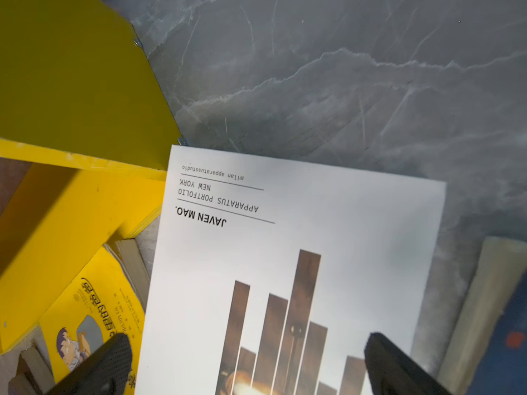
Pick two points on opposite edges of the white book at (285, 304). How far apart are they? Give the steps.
True span ≈ 17.5 cm
Edge pixels: (150, 285), (416, 323)
Span in pixels = √((416 − 150)² + (323 − 285)²) = 269 px
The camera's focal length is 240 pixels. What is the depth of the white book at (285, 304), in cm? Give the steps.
Depth = focal length × true span / span in pixels = 240 × 17.5 / 269 = 15.6 cm
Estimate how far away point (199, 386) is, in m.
0.172
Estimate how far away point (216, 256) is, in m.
0.168
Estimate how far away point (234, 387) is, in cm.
16.1
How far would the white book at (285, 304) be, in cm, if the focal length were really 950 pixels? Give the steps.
Depth = focal length × true span / span in pixels = 950 × 17.5 / 269 = 61.8 cm
